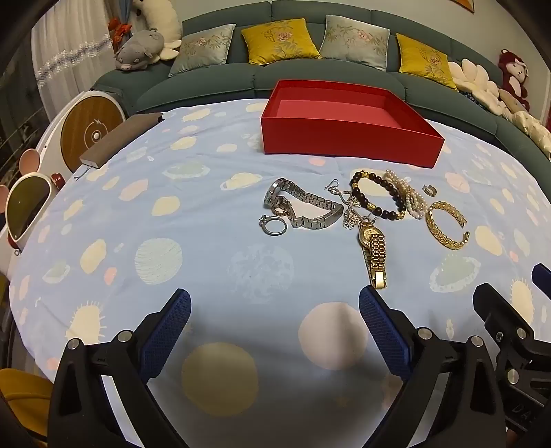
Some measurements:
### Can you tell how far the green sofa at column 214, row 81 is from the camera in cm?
80.2 cm

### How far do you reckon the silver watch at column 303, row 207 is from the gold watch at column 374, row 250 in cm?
7.7 cm

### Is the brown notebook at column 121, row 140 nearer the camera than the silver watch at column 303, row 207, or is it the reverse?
the silver watch

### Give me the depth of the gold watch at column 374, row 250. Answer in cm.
15.4 cm

